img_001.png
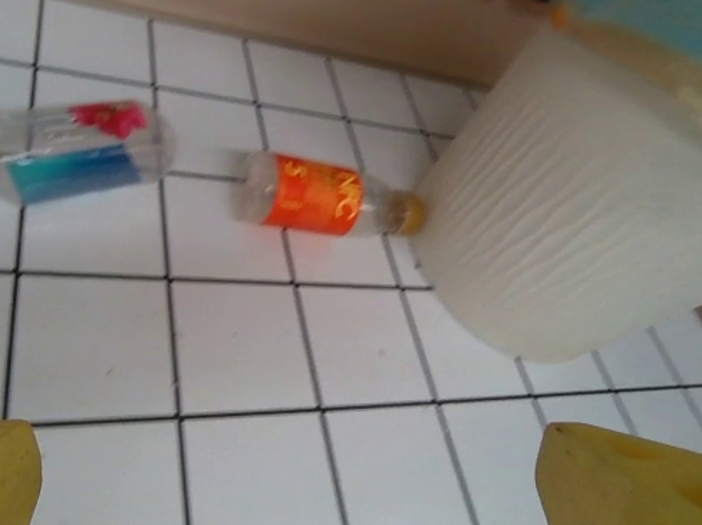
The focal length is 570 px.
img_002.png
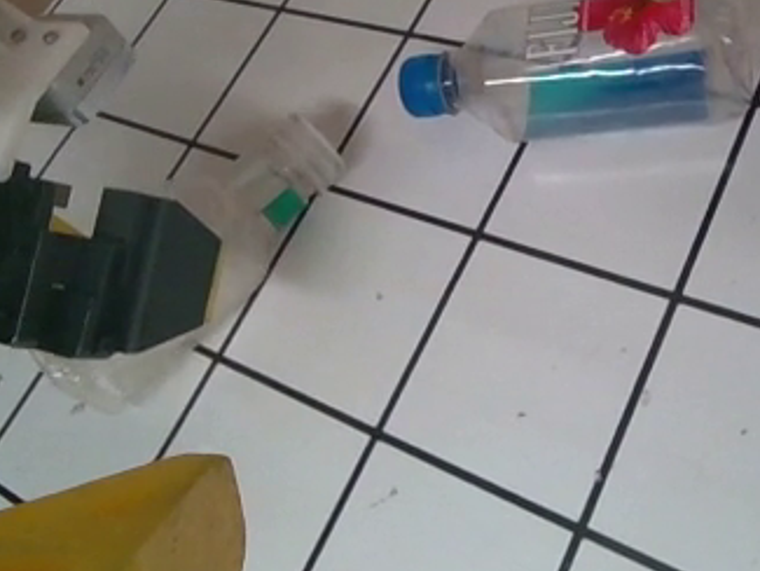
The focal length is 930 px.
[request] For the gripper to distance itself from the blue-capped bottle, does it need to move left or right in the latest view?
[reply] left
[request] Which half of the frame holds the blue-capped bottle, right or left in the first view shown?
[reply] left
